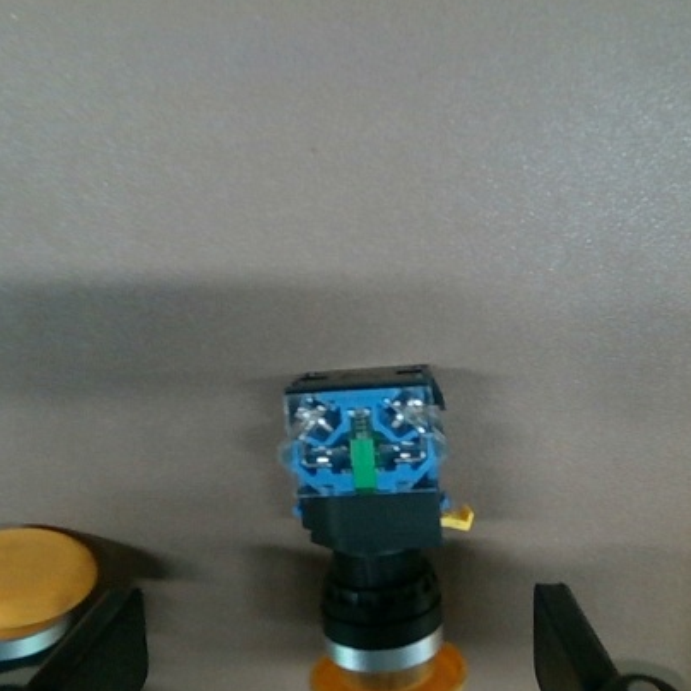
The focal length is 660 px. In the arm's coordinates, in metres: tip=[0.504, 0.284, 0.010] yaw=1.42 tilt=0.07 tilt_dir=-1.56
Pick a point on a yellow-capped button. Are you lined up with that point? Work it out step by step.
Yellow-capped button: pixel (366, 519)
Where the gripper would land: (340, 599)
Offset right in the image: about 0.008 m
Offset up in the image: about 0.027 m
Image right, in the arm's axes = (cos(yaw), sin(yaw)) = (cos(1.42), sin(1.42)) = (0.150, 0.989)
Image up, in the arm's axes = (-sin(yaw), cos(yaw)) = (-0.989, 0.150)
Move = offset right * image right + offset up * image up = 0.008 * (0.150, 0.989) + 0.027 * (-0.989, 0.150) = (-0.026, 0.012) m
Target = tip + move = (0.504, 0.284) + (-0.026, 0.012) = (0.478, 0.296) m
Distance to move = sqrt((-0.026)^2 + 0.012^2) = 0.029 m
Lined up (within 0.02 m)? 0.029 >= 0.02, so no
